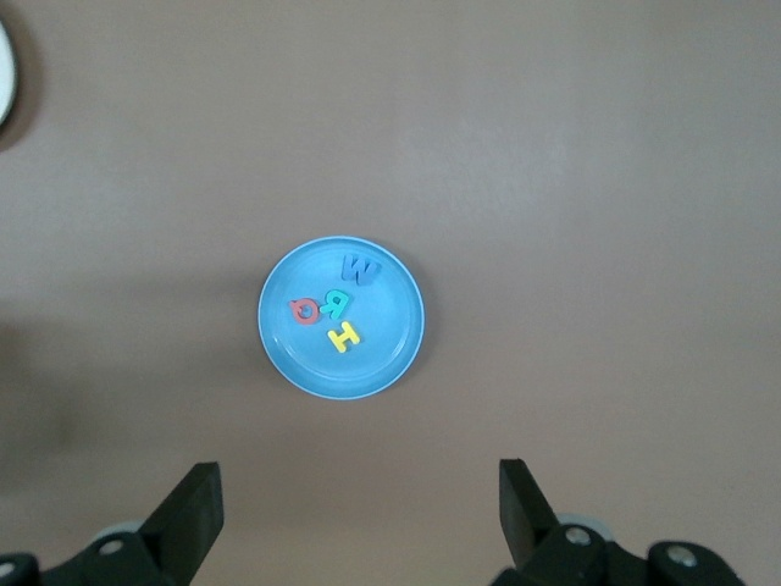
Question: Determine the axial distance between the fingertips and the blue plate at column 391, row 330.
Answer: ~0.413 m

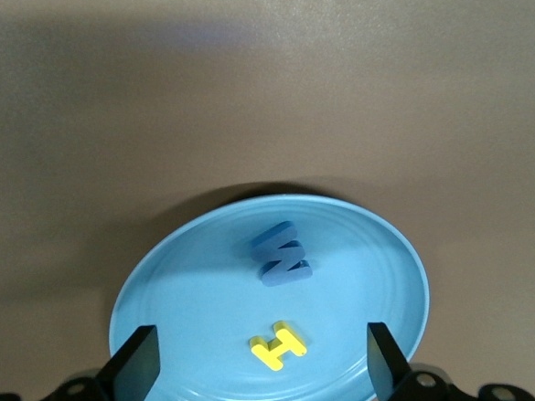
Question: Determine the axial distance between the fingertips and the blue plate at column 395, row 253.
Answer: ~0.057 m

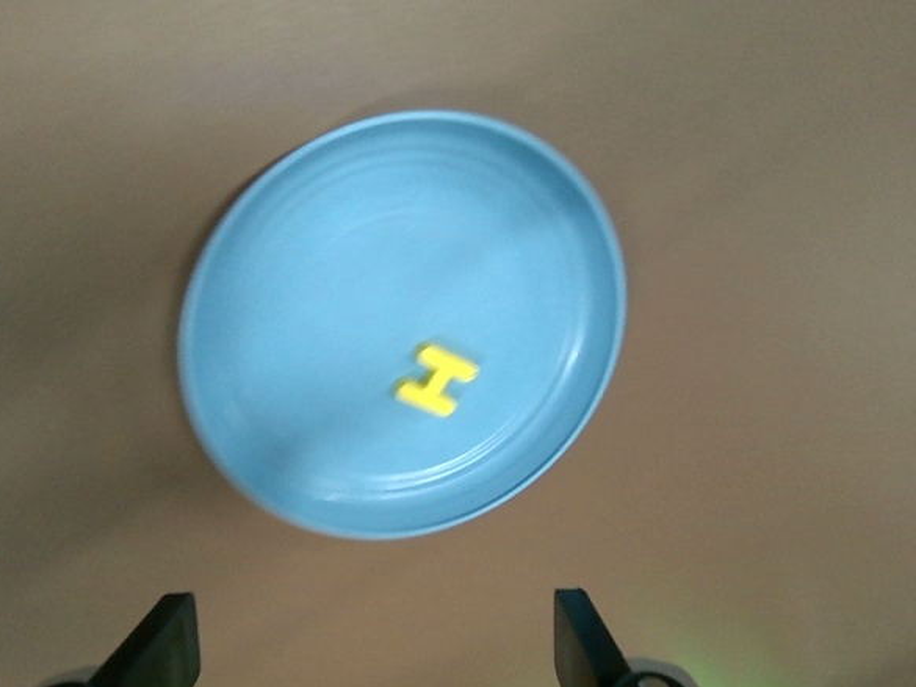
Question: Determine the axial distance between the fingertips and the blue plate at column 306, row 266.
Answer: ~0.099 m

